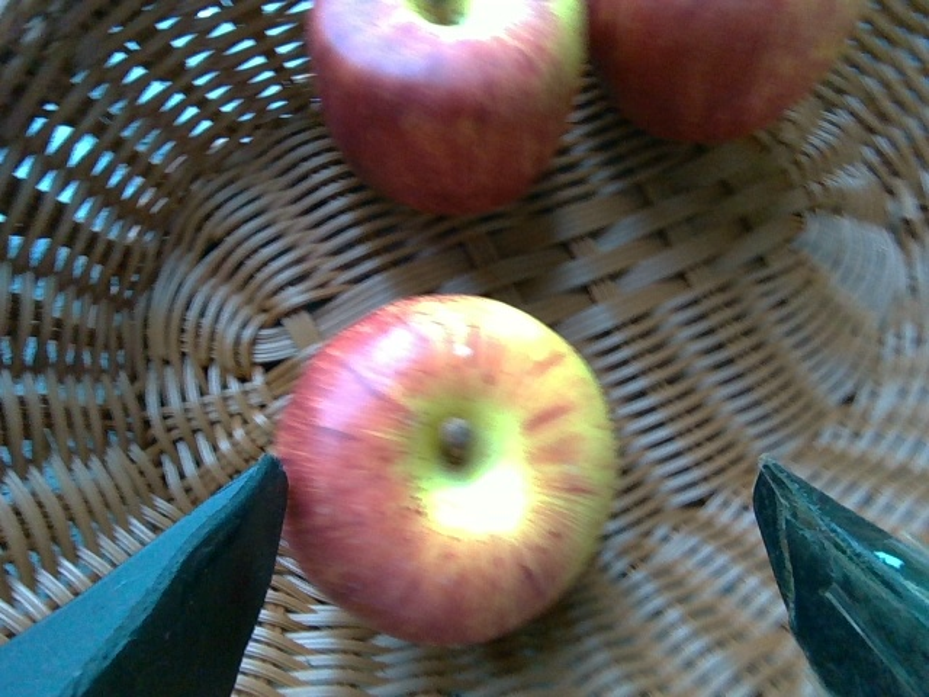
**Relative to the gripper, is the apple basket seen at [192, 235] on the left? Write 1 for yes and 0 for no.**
1

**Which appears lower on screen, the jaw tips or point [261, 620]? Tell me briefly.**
Point [261, 620] is lower in the picture.

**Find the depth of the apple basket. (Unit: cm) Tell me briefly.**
Maybe 17.6 centimeters.

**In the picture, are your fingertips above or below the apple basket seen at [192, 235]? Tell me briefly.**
In the picture, the fingertips are below the apple basket seen at [192, 235].

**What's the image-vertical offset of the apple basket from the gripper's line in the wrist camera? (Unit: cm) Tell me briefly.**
Shift 1.3 centimeters up to line up.

